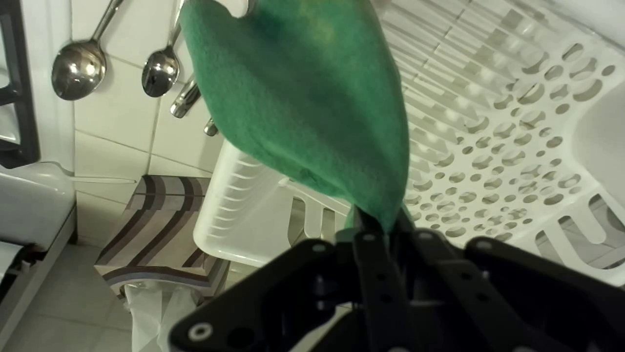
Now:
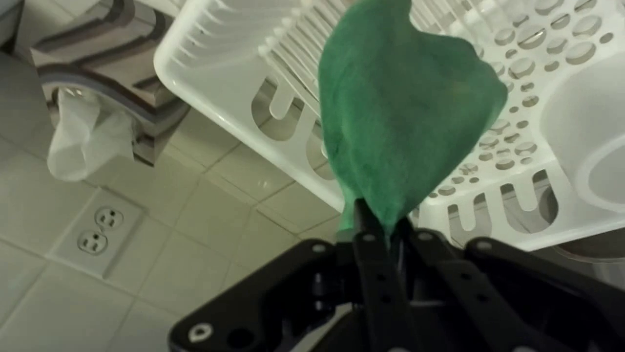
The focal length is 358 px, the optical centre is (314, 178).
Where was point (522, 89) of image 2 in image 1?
[541, 134]
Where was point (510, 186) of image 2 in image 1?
[569, 218]
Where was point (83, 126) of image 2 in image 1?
[153, 321]
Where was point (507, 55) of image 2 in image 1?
[512, 114]
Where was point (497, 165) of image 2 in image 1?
[545, 201]
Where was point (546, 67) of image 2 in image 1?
[557, 110]
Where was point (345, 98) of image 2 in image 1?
hidden
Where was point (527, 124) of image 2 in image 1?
[560, 161]
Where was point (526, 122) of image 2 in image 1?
[558, 159]
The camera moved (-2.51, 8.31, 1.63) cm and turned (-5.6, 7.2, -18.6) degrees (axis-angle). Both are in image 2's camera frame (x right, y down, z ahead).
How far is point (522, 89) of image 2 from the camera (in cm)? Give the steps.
Same point in image 1: (541, 134)
Lens distortion: small
Without the rotation = (541, 134) rotated by (5.6, -7.2, 18.6) degrees = (492, 167)
Parallax in y = 167 − 89 = 78 px
Pixels from centre = 167 − 178 = -11 px
Depth = (focal length × move down − pixels from centre × move ahead) / parallax = (358 × 8.31 − (-11) × 1.63) / 78 = (2974.98 − (-17.93)) / 78 = 2992.91 / 78 = 38.4 cm
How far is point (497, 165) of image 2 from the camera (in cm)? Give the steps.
Same point in image 1: (545, 201)
Lens distortion: small
Without the rotation = (545, 201) rotated by (5.6, -7.2, 18.6) degrees = (472, 226)
Parallax in y = 226 − 165 = 61 px
Pixels from centre = 226 − 178 = 48 px
Depth = (focal length × move down − pixels from centre × move ahead) / parallax = (358 × 8.31 − 48 × 1.63) / 61 = (2974.98 − 78.24) / 61 = 2896.74 / 61 = 47.5 cm
